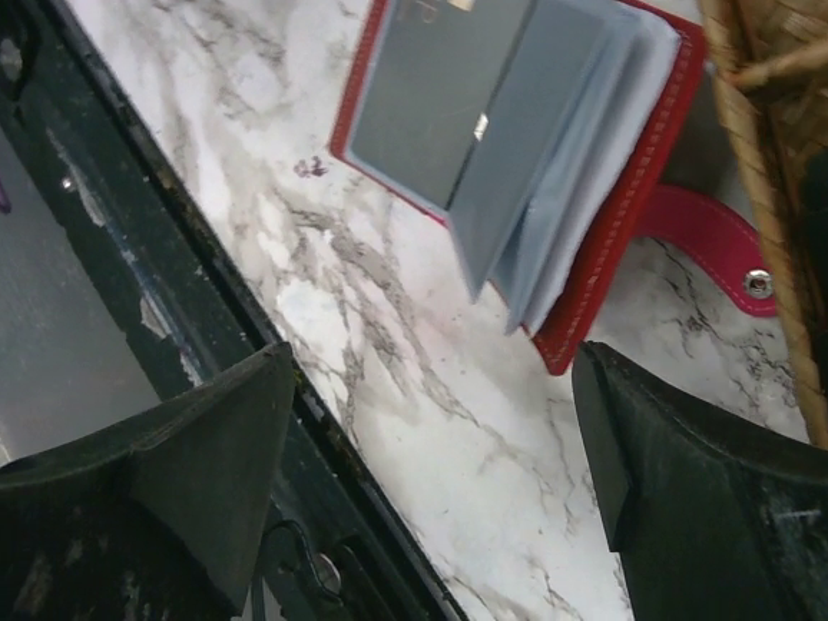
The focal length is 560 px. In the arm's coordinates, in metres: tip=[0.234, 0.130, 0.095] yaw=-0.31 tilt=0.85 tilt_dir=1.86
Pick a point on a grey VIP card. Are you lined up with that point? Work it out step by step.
Grey VIP card: pixel (461, 6)
Spot straight below the gripper: (496, 325)
Offset right in the picture: about -0.030 m
Offset up in the picture: about 0.105 m
Picture right, in the arm's axes = (cos(yaw), sin(yaw)) = (cos(-0.31), sin(-0.31)) = (0.952, -0.305)
Picture up, in the arm's axes = (-sin(yaw), cos(yaw)) = (0.305, 0.952)
Move = offset right * picture right + offset up * picture up = -0.030 * (0.952, -0.305) + 0.105 * (0.305, 0.952) = (0.003, 0.109) m
Goal = tip + move = (0.234, 0.130) + (0.003, 0.109) = (0.237, 0.239) m
Distance to move = sqrt(0.003^2 + 0.109^2) = 0.109 m
Lined up (within 0.02 m)? 0.109 >= 0.02, so no
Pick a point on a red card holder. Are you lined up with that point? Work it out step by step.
Red card holder: pixel (612, 231)
Spot straight below the gripper: (496, 325)
Offset right in the picture: about 0.037 m
Offset up in the picture: about 0.032 m
Picture right, in the arm's axes = (cos(yaw), sin(yaw)) = (cos(-0.31), sin(-0.31)) = (0.952, -0.305)
Picture up, in the arm's axes = (-sin(yaw), cos(yaw)) = (0.305, 0.952)
Move = offset right * picture right + offset up * picture up = 0.037 * (0.952, -0.305) + 0.032 * (0.305, 0.952) = (0.045, 0.019) m
Goal = tip + move = (0.234, 0.130) + (0.045, 0.019) = (0.279, 0.149) m
Distance to move = sqrt(0.045^2 + 0.019^2) = 0.049 m
Lined up (within 0.02 m)? 0.049 >= 0.02, so no
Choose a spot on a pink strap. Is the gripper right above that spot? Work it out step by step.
Pink strap: pixel (698, 223)
Spot straight below the gripper: (496, 325)
Offset right in the picture: about 0.051 m
Offset up in the picture: about 0.031 m
Picture right, in the arm's axes = (cos(yaw), sin(yaw)) = (cos(-0.31), sin(-0.31)) = (0.952, -0.305)
Picture up, in the arm's axes = (-sin(yaw), cos(yaw)) = (0.305, 0.952)
Move = offset right * picture right + offset up * picture up = 0.051 * (0.952, -0.305) + 0.031 * (0.305, 0.952) = (0.058, 0.014) m
Goal = tip + move = (0.234, 0.130) + (0.058, 0.014) = (0.292, 0.144) m
Distance to move = sqrt(0.058^2 + 0.014^2) = 0.060 m
Lined up (within 0.02 m)? 0.060 >= 0.02, so no
